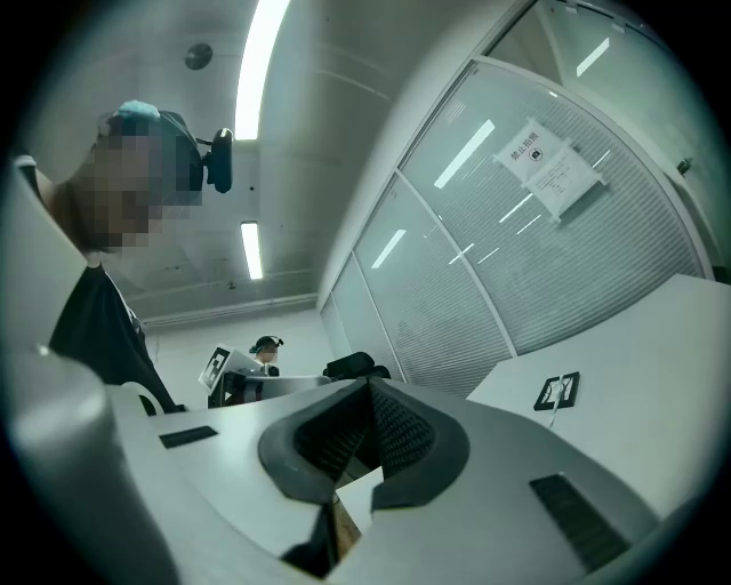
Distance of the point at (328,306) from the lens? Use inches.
127.2 in
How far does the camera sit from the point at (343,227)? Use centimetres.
223.9 cm
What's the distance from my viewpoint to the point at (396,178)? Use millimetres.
1353 mm
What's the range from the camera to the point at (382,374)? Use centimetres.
117.7 cm
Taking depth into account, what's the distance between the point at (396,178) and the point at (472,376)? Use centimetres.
167.8 cm
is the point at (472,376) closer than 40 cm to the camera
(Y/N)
N
